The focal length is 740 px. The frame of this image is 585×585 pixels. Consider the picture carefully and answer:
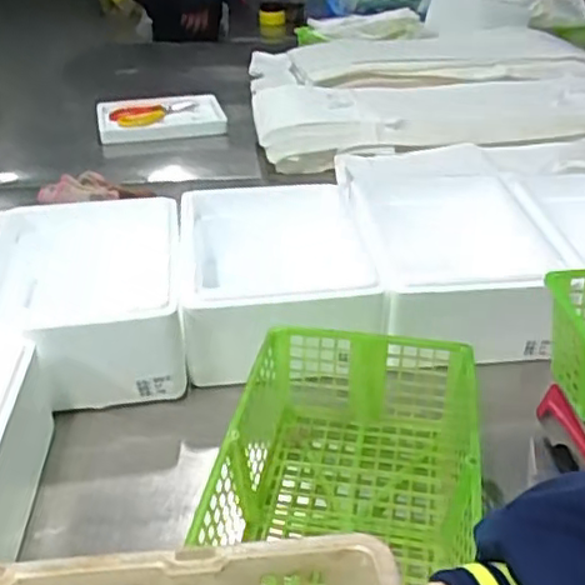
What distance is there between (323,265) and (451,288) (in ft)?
0.89

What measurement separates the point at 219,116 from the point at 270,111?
18.0 cm

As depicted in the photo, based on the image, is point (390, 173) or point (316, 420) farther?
point (390, 173)

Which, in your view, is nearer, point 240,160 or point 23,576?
point 23,576

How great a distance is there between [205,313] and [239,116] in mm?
794

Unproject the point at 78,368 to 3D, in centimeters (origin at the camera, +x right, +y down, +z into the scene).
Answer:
(-22.4, 7.9, 79.2)

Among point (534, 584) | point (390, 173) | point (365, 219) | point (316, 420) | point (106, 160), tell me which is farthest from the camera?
point (106, 160)

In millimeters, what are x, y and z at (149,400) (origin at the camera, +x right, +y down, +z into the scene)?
(-157, 119, 831)

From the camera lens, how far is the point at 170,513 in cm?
71.2

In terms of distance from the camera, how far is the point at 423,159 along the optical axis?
1.30 m

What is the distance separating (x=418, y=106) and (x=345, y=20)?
476mm

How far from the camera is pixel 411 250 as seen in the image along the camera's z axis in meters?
1.06

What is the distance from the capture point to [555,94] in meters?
1.40

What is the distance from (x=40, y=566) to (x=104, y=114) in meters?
1.21

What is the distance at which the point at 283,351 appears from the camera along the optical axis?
2.589 ft

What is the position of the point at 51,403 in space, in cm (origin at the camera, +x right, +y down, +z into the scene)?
(-25.5, 11.7, 80.4)

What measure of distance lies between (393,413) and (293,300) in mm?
164

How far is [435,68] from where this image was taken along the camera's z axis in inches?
58.49

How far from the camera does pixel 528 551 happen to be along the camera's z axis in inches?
12.46

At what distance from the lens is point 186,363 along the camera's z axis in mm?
832

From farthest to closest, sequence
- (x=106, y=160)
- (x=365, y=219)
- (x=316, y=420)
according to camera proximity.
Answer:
(x=106, y=160) > (x=365, y=219) > (x=316, y=420)

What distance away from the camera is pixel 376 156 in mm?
1303

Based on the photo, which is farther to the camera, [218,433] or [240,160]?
[240,160]
